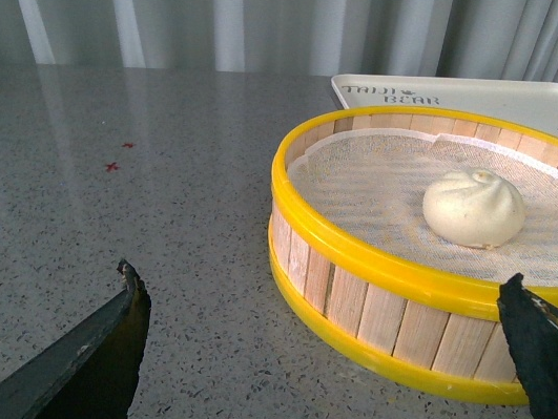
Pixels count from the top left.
Input: Point to the basket.
Output: (410, 309)
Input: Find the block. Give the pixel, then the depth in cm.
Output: I don't see any block in this image.
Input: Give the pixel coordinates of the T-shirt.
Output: I can't find the T-shirt in this picture.
